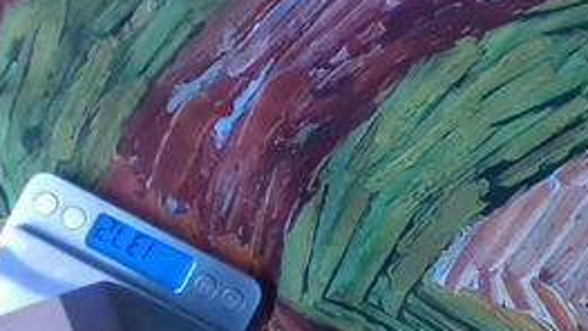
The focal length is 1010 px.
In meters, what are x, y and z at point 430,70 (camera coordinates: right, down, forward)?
(0.057, -0.040, 0.423)

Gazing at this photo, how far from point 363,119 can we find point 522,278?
0.311 feet

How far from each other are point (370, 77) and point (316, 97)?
0.079 ft

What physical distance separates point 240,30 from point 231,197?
0.07 meters

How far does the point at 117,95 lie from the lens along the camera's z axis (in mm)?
433

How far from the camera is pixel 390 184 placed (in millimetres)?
423

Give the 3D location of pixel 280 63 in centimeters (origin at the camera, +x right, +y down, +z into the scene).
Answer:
(-0.5, -4.3, 42.9)

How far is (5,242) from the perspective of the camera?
16.72 inches

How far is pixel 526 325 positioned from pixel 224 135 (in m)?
0.15

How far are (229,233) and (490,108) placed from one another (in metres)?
0.12

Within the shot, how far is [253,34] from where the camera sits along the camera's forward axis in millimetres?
431

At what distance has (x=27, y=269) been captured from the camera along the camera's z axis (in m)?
0.42

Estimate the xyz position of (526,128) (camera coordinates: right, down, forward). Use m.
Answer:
(0.098, -0.016, 0.419)

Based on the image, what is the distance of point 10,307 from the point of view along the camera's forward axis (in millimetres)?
423

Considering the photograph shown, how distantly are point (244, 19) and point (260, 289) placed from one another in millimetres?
114

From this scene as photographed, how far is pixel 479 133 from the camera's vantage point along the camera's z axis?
0.42 m

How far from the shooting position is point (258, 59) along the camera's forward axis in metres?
0.43

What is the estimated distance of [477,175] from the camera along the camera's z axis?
0.42 meters
